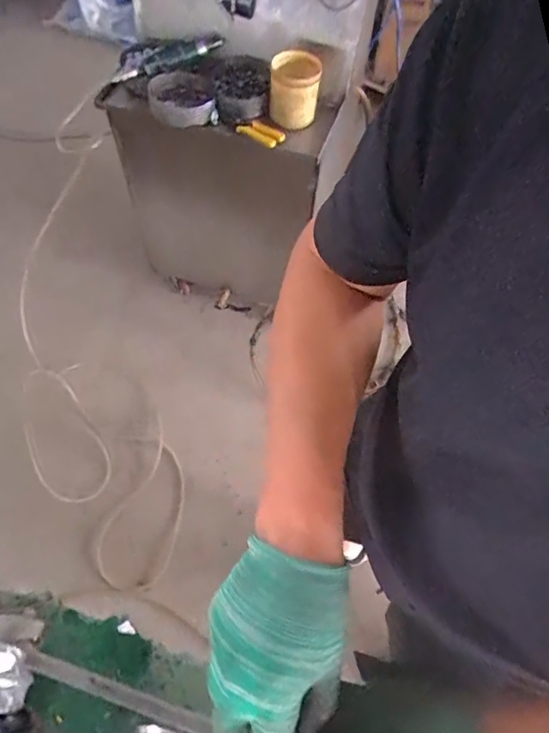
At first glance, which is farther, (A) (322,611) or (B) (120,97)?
(B) (120,97)

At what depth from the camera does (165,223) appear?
1.51 metres

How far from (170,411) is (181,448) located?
0.13 meters

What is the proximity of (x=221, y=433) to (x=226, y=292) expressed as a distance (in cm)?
44.9

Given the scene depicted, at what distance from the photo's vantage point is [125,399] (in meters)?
1.59

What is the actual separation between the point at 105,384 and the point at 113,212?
526 mm

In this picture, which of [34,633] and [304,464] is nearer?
[304,464]

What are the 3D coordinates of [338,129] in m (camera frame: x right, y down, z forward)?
(0.145, -0.537, 1.135)

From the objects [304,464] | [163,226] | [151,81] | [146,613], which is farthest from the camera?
[163,226]

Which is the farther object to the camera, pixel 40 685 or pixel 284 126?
pixel 40 685

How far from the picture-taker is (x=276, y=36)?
1.04m

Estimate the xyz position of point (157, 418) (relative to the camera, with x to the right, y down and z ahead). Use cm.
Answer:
(-36.4, 16.1, 155.6)

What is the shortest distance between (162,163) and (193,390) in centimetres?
69.4

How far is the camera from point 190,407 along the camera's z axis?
161.2 cm

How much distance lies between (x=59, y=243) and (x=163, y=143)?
475 mm

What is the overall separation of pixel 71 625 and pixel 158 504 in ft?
1.20

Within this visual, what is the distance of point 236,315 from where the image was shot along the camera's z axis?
1750 mm

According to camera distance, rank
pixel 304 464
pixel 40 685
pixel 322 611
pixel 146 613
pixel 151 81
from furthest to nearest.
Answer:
pixel 146 613 > pixel 40 685 > pixel 151 81 > pixel 304 464 > pixel 322 611

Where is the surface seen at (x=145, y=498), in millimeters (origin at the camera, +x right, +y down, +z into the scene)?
(-373, 380, 1446)

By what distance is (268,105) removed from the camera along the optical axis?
3.533 ft

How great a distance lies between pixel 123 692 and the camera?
1.07m

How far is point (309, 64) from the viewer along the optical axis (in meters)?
1.00

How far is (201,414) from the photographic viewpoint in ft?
5.29
